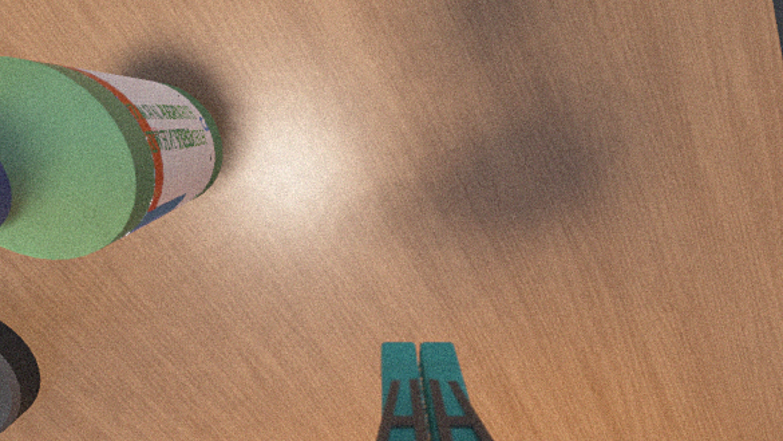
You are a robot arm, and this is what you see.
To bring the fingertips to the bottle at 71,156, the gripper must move 10 centimeters to the left, 4 centimeters up and 4 centimeters forward.
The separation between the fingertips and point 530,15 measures 20 centimeters.
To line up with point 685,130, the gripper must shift right.
